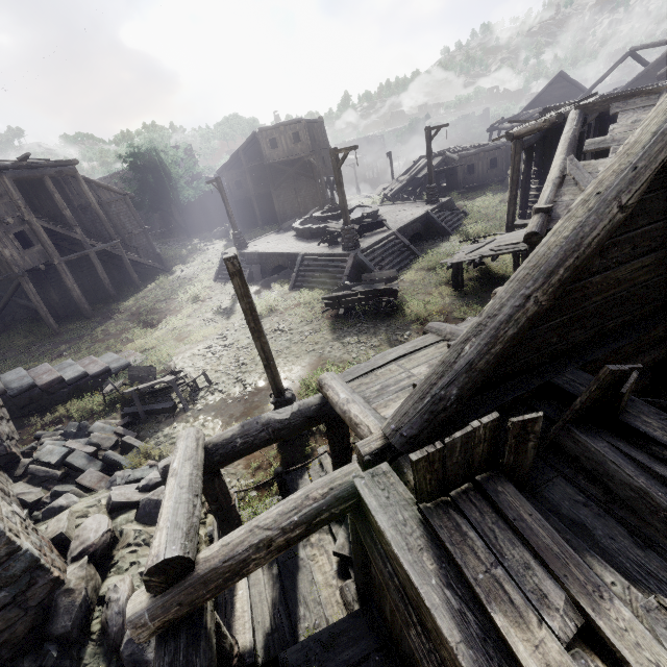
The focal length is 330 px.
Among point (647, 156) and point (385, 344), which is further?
point (385, 344)

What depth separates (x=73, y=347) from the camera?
1845 cm

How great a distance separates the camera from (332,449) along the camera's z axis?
6.47m

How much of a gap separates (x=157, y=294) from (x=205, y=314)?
8.14 metres

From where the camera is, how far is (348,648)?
4.47 m

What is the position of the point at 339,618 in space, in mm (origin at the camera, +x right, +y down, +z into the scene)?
(85, 4217, 4934)

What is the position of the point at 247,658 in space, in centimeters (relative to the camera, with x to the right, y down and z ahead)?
(-116, 438, 450)

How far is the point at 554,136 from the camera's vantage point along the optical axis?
61.0 ft

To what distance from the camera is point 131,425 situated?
10633mm

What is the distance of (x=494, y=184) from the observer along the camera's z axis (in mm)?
31000

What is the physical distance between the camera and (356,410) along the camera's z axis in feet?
14.1

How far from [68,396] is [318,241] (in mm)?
14869

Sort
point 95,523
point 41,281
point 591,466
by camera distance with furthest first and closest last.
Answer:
1. point 41,281
2. point 95,523
3. point 591,466

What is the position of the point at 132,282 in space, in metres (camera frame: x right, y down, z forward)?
(-15.87, -4.00, 26.38)

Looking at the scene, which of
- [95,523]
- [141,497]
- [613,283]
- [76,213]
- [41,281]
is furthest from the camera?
[76,213]

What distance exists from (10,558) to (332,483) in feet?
16.6

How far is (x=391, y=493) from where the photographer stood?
119 inches

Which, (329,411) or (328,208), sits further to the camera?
(328,208)

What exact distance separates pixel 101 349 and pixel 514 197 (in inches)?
869

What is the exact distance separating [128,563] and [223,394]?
543 centimetres

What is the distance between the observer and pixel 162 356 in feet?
46.1

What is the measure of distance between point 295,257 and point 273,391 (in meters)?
12.8

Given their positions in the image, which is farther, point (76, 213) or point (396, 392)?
point (76, 213)
